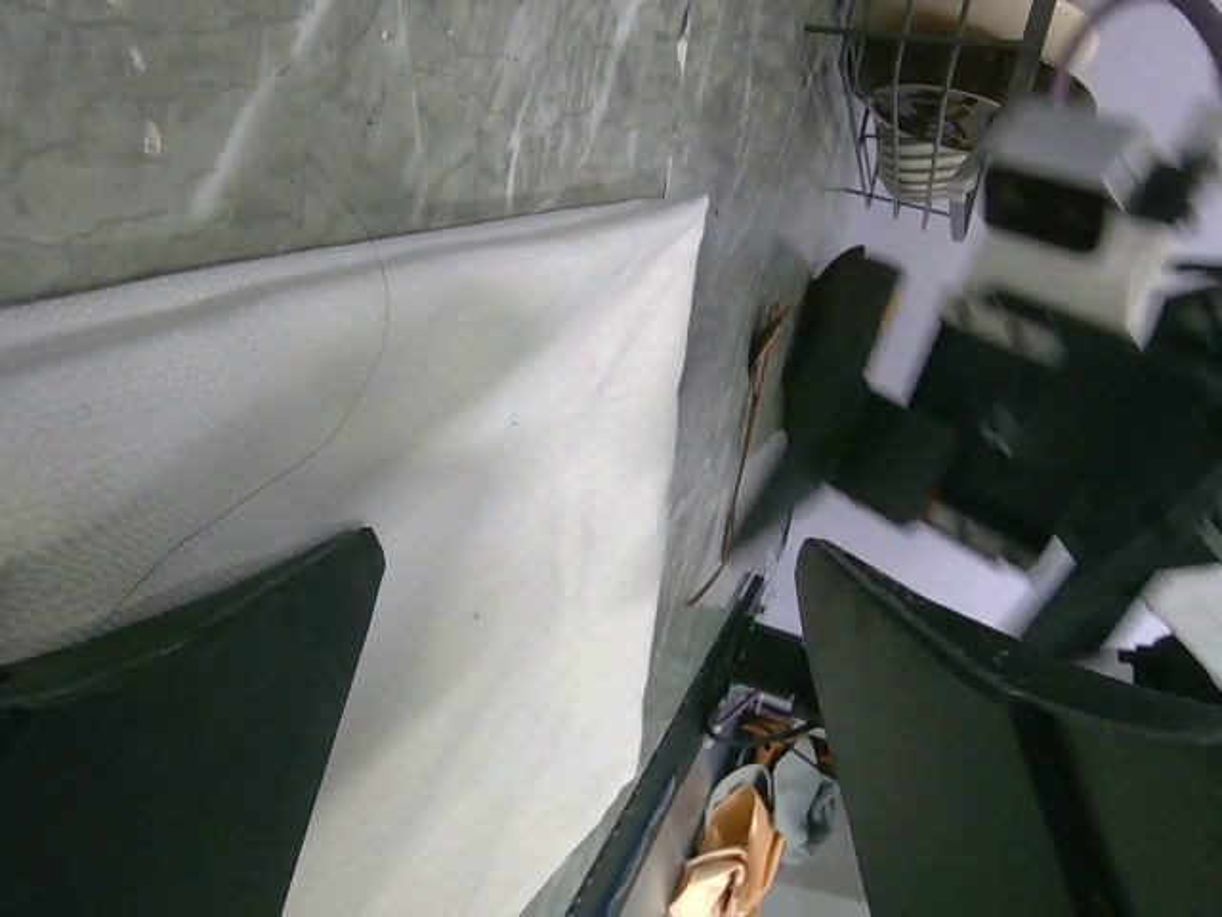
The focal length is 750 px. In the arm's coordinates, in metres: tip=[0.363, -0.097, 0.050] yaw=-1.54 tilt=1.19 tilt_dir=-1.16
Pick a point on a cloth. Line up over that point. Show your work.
Cloth: at (461, 392)
Going straight down, the gripper lands at: (414, 505)
Offset right in the image: about 0.020 m
Offset up in the image: about 0.019 m
Image right, in the arm's axes = (cos(yaw), sin(yaw)) = (cos(-1.54), sin(-1.54)) = (0.031, -1.000)
Image up, in the arm's axes = (-sin(yaw), cos(yaw)) = (1.000, 0.031)
Move = offset right * image right + offset up * image up = 0.020 * (0.031, -1.000) + 0.019 * (1.000, 0.031) = (0.020, -0.019) m
Goal = tip + move = (0.363, -0.097) + (0.020, -0.019) = (0.383, -0.116) m
Length of the move = sqrt(0.020^2 + (-0.019)^2) = 0.028 m
Already lined up (within 0.02 m)? 0.028 >= 0.02, so no
